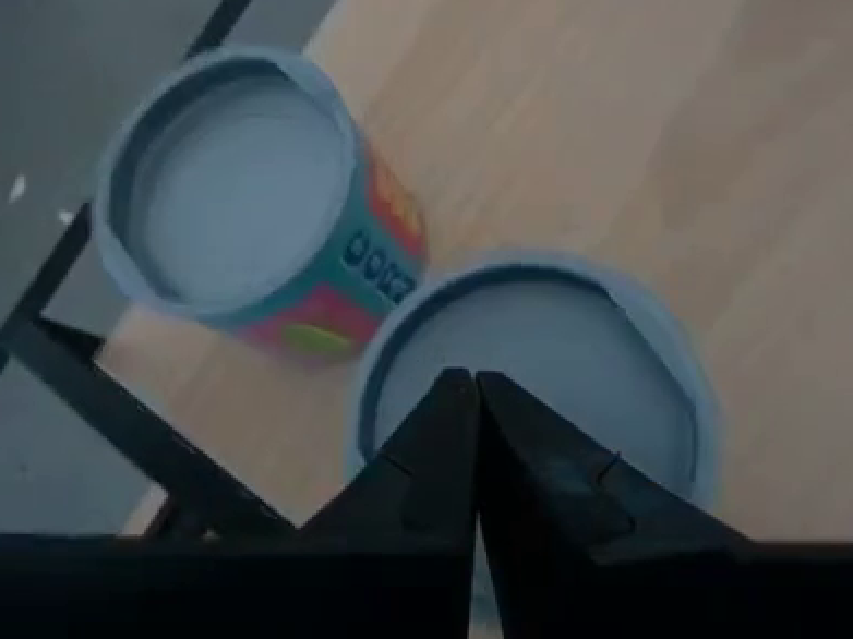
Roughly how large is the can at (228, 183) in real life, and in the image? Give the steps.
Actual size ≈ 8.0 cm
Endpoints: (112, 140), (423, 255)
Size in the image = √((423 - 112)² + (255 - 140)²) = 332 px
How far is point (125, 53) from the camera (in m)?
1.667
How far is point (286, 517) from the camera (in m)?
0.189
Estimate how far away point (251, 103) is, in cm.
16.3
